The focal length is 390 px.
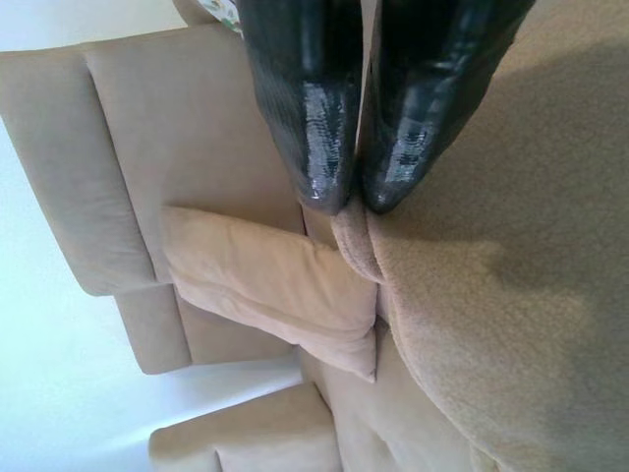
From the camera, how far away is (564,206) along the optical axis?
0.10 metres

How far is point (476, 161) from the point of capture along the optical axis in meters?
0.10

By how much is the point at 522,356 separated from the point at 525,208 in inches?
1.42

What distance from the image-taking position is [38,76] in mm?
830

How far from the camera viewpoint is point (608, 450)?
0.10 meters

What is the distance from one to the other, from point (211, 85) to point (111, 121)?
0.24 m

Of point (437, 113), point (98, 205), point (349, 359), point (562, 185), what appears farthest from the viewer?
point (98, 205)

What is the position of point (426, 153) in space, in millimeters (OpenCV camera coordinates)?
(19, -15, 68)

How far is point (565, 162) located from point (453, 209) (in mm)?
30

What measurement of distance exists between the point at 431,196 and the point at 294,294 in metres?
0.62

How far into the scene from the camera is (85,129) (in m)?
0.87

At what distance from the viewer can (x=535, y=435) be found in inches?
4.05

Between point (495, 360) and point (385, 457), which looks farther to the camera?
point (385, 457)

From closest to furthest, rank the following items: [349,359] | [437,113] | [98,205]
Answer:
[437,113] → [349,359] → [98,205]

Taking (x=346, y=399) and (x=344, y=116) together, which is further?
(x=346, y=399)

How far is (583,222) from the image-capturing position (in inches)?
3.72

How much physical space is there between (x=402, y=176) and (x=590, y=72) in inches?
2.70

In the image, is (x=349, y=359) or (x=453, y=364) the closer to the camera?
(x=453, y=364)

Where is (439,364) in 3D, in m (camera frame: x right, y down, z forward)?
(0.033, 0.032, 0.105)

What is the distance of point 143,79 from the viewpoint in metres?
0.84

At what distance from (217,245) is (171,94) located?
1.132 ft

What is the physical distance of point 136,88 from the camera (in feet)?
2.79

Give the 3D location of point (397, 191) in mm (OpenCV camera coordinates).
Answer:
(17, -11, 81)
